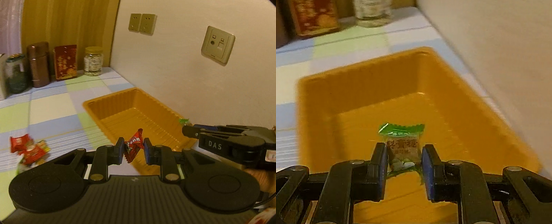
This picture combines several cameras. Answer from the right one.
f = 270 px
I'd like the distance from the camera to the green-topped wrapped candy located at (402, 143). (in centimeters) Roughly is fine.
Roughly 15 cm.
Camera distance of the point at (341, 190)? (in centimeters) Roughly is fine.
Roughly 8 cm.
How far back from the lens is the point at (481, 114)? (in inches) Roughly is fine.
Roughly 12 in.
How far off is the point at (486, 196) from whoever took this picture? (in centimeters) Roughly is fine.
Roughly 7 cm.
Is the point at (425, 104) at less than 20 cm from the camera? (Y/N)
N.
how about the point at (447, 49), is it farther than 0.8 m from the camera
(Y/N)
N.
